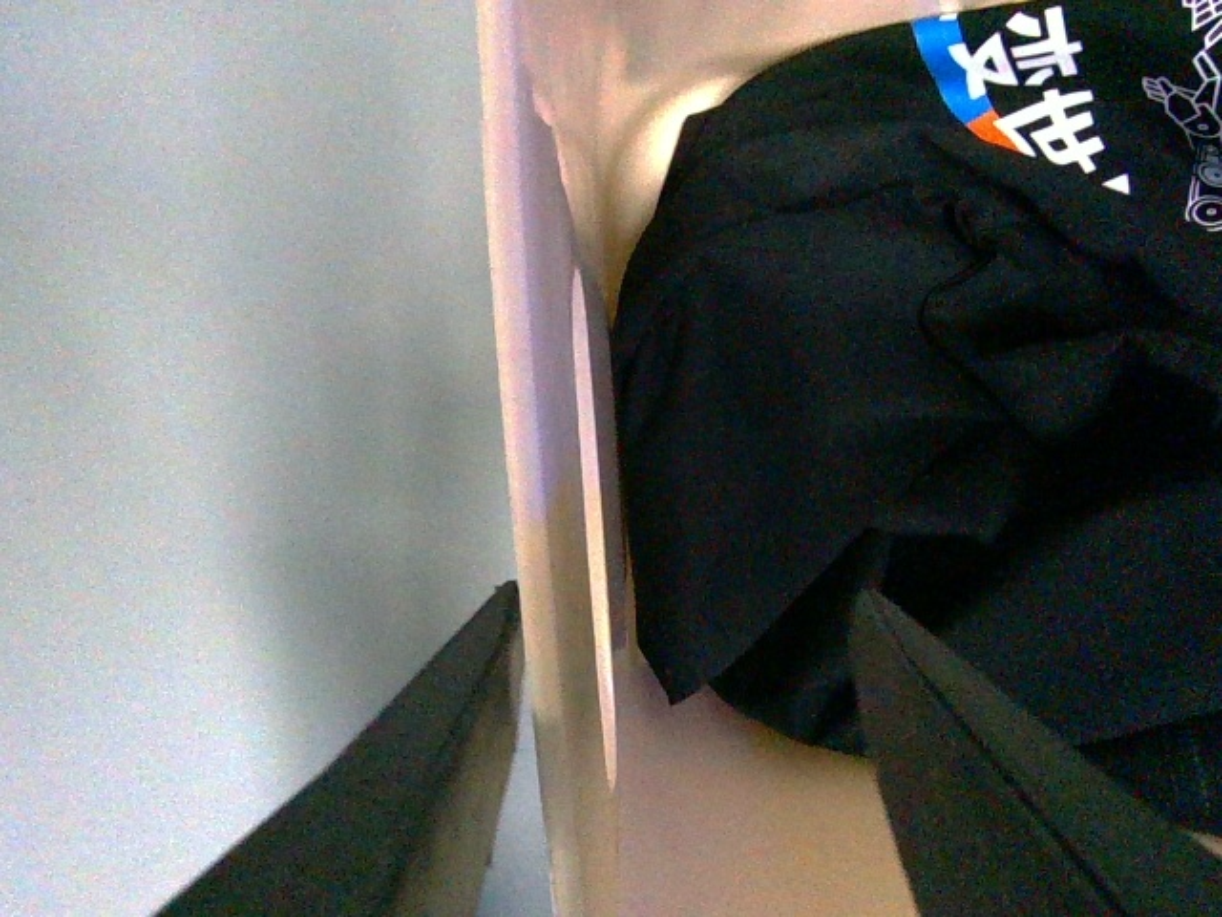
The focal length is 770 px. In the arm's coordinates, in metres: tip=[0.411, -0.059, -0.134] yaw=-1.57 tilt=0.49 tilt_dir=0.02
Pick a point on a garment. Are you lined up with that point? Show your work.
Garment: pixel (919, 333)
Where the gripper would land: (643, 519)
Gap right in the image ≈ 0.083 m
Gap up in the image ≈ 0.057 m
Image right, in the arm's axes = (cos(yaw), sin(yaw)) = (cos(-1.57), sin(-1.57)) = (0.001, -1.000)
Image up, in the arm's axes = (-sin(yaw), cos(yaw)) = (1.000, 0.001)
Move = gap right * image right + gap up * image up = 0.083 * (0.001, -1.000) + 0.057 * (1.000, 0.001) = (0.057, -0.083) m
Goal = tip + move = (0.411, -0.059) + (0.057, -0.083) = (0.468, -0.142) m
Length of the move = sqrt(0.057^2 + (-0.083)^2) = 0.101 m
Lined up (within 0.02 m)? 0.101 >= 0.02, so no
